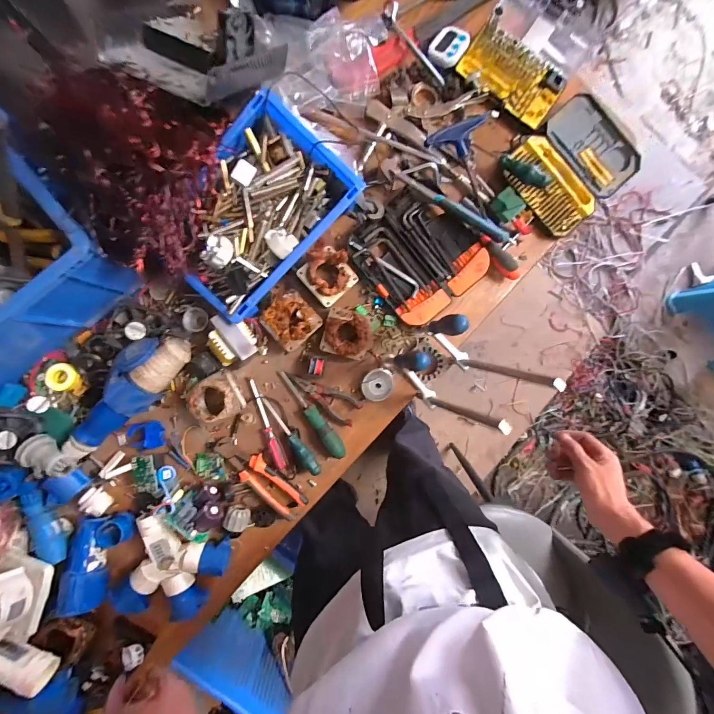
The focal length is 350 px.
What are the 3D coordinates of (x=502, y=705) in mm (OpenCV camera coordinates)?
(92, 221, 224)

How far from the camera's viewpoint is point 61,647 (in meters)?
0.588

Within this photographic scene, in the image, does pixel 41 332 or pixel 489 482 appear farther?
pixel 489 482

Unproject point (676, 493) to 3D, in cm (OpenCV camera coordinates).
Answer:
(136.5, 58.2, 151.7)

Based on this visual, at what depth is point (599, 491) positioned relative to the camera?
44.5 centimetres

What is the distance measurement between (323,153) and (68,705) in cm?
99.7

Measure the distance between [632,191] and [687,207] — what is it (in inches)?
9.75

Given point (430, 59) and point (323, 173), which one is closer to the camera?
point (323, 173)

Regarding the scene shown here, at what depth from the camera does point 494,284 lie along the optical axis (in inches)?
26.56

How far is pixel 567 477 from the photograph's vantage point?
51.1cm

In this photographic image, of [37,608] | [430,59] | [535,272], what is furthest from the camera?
[535,272]

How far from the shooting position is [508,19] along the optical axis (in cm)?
70.7

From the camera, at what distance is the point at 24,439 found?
578 millimetres

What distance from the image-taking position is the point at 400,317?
25.81 inches

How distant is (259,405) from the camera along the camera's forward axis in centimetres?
65.5

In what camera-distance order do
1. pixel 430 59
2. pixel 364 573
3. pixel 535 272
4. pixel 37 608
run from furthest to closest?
pixel 535 272 → pixel 430 59 → pixel 37 608 → pixel 364 573

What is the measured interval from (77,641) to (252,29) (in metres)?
1.044

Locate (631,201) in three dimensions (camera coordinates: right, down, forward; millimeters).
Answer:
(1159, -656, 1495)

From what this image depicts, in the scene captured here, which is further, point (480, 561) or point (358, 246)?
point (358, 246)

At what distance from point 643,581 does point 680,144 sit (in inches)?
77.11

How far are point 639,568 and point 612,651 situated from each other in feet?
2.297

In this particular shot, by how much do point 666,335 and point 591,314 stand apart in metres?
0.408

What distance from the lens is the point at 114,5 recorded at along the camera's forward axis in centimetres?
86.8
